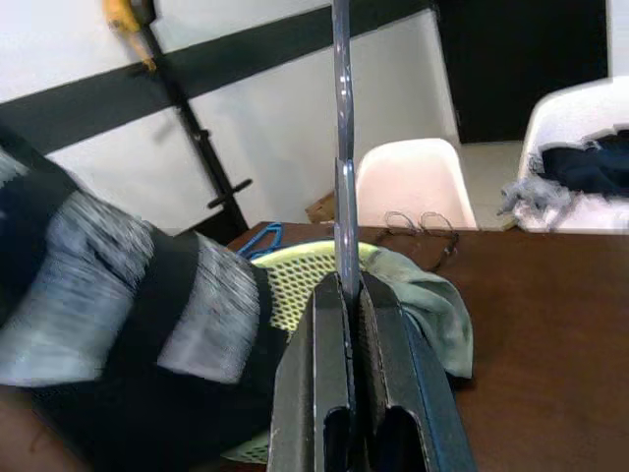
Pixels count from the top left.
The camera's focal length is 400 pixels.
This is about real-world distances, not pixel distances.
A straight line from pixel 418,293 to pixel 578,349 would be 15.8 cm long.
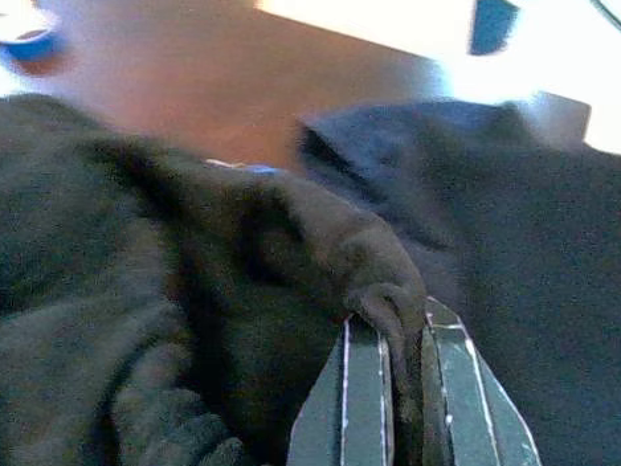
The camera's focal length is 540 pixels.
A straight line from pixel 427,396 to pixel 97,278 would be 12.0 cm long.
